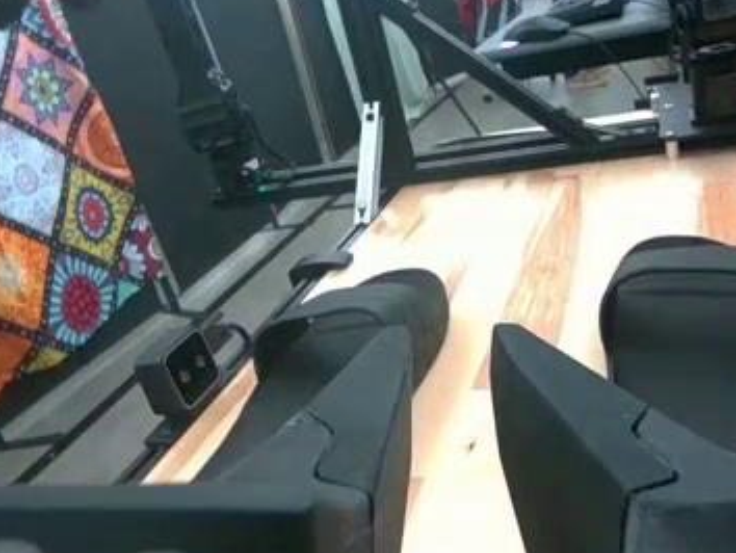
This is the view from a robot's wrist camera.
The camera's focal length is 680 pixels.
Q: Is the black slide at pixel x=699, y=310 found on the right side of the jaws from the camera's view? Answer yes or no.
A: Yes
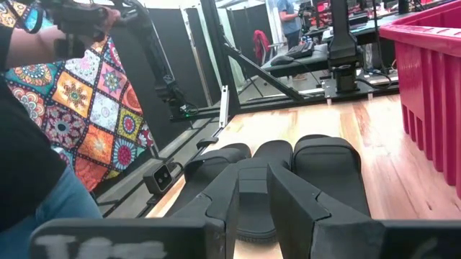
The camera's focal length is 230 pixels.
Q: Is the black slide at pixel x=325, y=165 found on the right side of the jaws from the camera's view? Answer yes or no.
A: Yes
